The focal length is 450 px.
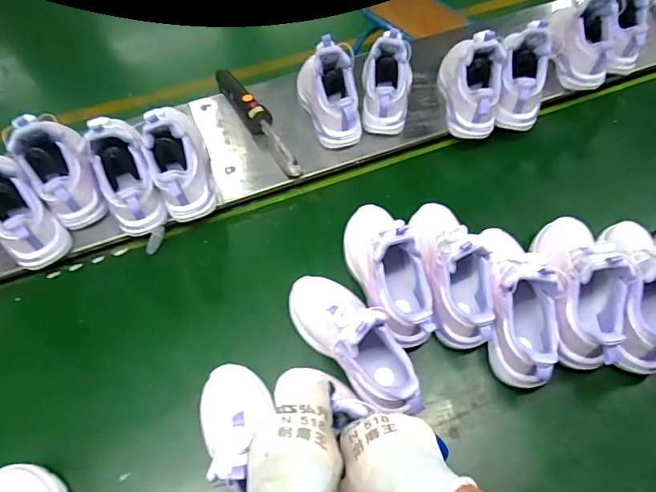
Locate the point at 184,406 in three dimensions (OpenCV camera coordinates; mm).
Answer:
(-181, 203, 573)

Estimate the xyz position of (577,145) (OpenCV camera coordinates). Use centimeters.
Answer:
(45.1, -18.2, 82.0)

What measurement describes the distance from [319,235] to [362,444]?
1.162ft

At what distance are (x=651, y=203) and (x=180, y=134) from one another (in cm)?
77.1

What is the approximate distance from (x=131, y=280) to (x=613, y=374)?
2.210 ft

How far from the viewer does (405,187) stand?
75.1cm

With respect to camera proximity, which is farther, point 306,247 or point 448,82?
point 448,82

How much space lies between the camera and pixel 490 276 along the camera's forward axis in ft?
1.878

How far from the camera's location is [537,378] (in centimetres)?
51.2

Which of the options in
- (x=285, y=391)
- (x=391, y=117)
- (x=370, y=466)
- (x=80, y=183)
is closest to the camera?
(x=370, y=466)

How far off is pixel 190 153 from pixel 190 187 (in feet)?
0.161

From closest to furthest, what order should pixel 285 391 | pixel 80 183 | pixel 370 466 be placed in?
pixel 370 466 → pixel 285 391 → pixel 80 183

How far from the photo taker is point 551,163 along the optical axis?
782 mm

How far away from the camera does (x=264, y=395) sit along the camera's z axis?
55.6cm

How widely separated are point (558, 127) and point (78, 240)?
0.823 metres

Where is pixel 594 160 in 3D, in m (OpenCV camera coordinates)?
(0.476, -0.153, 0.809)

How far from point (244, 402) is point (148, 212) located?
11.65 inches

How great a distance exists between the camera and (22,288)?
65.1 cm

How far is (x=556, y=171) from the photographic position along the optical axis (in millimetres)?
780

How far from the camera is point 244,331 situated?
2.067ft

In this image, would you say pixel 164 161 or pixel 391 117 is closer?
pixel 164 161

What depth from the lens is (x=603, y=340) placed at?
513 millimetres

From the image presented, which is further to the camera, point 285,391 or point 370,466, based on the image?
point 285,391
